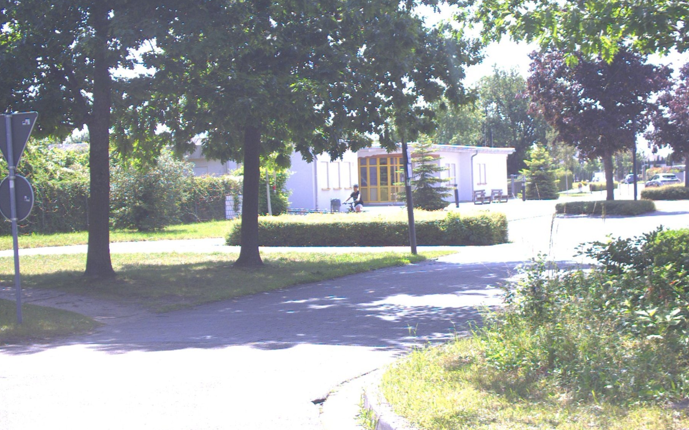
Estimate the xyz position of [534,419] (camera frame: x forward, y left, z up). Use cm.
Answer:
(832, -121, -129)

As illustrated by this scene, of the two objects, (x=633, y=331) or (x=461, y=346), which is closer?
(x=633, y=331)

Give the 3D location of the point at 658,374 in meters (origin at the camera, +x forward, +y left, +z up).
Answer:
(9.04, -2.17, -1.10)

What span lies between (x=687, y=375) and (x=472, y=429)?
1.71m

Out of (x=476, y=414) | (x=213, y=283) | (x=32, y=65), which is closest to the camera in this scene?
(x=476, y=414)

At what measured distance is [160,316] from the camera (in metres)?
17.9

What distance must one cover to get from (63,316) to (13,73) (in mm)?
5359

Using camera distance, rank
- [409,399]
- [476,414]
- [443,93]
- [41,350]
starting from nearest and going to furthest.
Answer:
[476,414] → [409,399] → [41,350] → [443,93]

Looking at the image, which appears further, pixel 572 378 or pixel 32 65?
pixel 32 65

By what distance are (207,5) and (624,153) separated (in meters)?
35.8

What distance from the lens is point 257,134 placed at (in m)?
25.8

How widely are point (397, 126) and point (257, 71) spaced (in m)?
6.15

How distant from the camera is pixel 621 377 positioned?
363 inches

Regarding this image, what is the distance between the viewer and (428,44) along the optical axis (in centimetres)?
2236

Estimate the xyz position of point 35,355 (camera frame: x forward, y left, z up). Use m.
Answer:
(13.68, 3.22, -1.46)

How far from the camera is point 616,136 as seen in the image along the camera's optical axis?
5335 cm

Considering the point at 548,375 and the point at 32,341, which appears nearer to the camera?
the point at 548,375

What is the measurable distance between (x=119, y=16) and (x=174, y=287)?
457cm

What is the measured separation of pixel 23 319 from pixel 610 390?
10028 mm

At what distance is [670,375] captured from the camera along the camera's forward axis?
890 cm

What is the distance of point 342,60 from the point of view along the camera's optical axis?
23.2 meters

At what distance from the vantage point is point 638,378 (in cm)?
882

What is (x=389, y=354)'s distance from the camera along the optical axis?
42.7 feet
